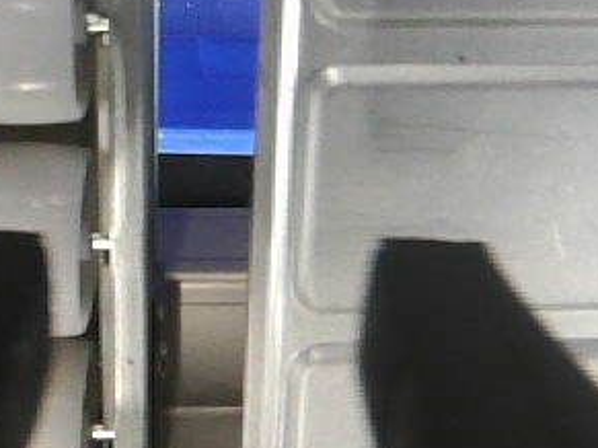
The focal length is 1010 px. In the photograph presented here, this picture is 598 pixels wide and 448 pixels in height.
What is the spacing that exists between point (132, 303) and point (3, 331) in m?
0.08

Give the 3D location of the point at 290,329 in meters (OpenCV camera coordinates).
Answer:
(-0.001, 0.016, 0.159)

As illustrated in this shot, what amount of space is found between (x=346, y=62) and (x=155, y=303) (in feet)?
0.20

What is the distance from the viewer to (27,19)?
0.14 m

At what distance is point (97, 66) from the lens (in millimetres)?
155

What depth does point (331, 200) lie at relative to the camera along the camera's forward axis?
15.0 centimetres

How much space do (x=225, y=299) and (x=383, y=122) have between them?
0.07m

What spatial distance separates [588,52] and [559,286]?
3.9 centimetres

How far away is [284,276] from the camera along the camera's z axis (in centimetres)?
15.4

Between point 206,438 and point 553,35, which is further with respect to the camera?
point 206,438

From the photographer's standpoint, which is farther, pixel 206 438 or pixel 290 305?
pixel 206 438

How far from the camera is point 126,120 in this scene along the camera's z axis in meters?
0.16

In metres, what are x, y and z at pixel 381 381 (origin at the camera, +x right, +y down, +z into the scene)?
(0.008, 0.015, 0.105)

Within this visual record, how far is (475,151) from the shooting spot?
151 mm

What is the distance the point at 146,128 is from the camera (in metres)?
0.16

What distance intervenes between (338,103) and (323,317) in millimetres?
35

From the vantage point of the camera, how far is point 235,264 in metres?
0.21

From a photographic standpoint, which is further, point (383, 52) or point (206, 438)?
point (206, 438)

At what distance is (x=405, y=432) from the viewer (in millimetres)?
93

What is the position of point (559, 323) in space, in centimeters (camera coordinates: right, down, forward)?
(4.1, 1.5, 16.9)

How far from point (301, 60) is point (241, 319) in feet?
0.28
